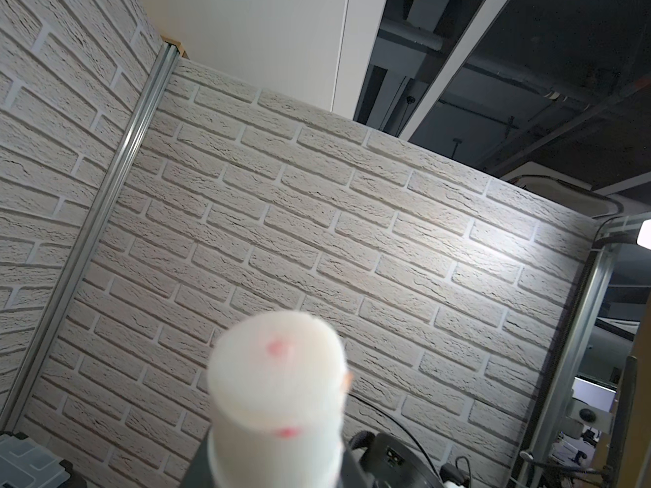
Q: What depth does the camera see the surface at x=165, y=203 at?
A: about 69.7 cm
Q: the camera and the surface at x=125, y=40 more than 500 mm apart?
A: yep
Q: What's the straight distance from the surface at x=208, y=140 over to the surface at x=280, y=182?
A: about 19.2 cm
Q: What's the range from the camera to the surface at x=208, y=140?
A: about 71.7 cm
